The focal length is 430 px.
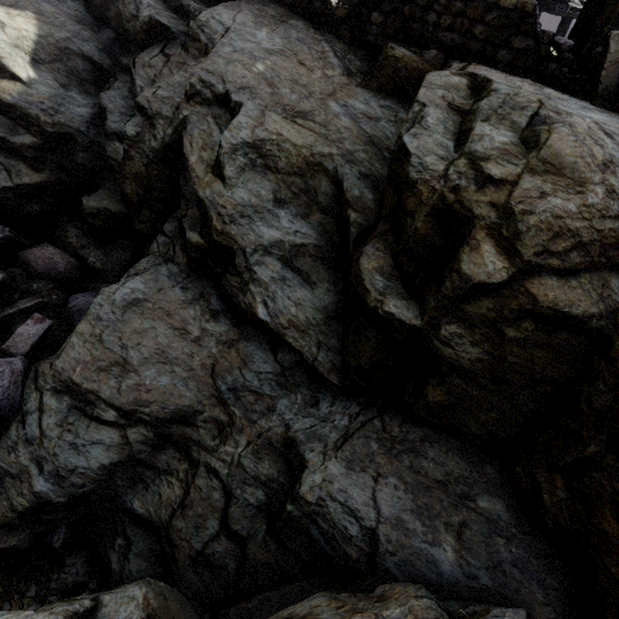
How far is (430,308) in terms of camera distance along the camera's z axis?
4.02m

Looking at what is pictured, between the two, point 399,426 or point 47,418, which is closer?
point 399,426

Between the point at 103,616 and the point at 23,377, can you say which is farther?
the point at 23,377

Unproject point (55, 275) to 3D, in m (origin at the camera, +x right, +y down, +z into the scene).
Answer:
(-4.42, -0.55, 7.54)

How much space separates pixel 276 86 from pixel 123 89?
11.2 ft

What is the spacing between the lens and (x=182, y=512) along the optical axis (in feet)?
15.3

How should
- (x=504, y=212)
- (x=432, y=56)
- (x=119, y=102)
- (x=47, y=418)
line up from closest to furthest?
(x=504, y=212) → (x=47, y=418) → (x=432, y=56) → (x=119, y=102)

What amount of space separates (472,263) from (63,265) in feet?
22.6

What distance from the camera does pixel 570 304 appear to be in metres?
3.66

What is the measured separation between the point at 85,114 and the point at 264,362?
6030 millimetres

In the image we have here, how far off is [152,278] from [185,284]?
48 centimetres

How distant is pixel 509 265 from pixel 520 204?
515 millimetres

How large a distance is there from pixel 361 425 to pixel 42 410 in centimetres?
390

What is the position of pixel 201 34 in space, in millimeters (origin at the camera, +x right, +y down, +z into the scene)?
(-1818, -4549, 7754)

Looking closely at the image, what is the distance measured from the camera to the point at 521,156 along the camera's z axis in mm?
3919

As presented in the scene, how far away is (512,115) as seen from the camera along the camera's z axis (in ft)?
13.9

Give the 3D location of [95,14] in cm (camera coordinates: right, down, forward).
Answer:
(-407, -553, 882)

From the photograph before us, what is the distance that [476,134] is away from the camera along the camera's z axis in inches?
158

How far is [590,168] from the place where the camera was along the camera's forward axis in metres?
3.70

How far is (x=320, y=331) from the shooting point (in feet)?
17.5

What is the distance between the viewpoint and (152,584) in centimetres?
302

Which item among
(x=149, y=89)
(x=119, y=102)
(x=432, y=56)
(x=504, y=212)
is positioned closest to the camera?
(x=504, y=212)

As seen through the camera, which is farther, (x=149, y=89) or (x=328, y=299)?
(x=149, y=89)
